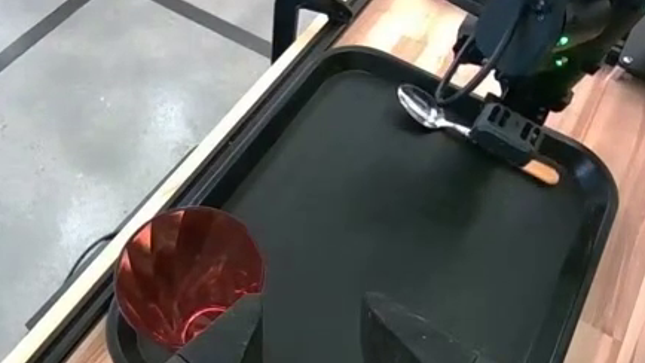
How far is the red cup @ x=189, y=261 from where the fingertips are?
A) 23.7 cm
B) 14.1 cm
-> A) 23.7 cm
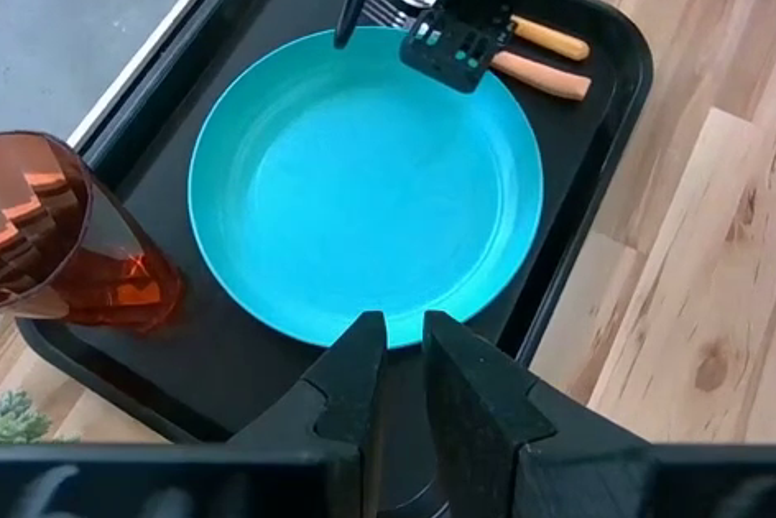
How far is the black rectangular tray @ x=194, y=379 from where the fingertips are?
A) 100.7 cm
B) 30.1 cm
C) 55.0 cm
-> B) 30.1 cm
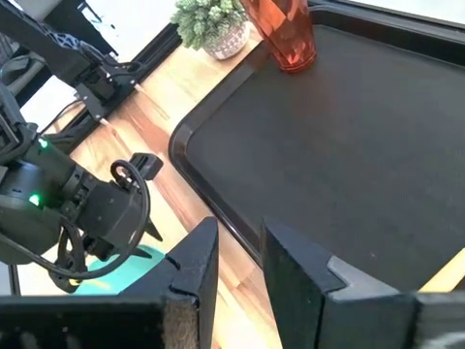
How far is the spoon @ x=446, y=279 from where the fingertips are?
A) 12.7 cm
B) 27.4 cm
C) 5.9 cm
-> B) 27.4 cm
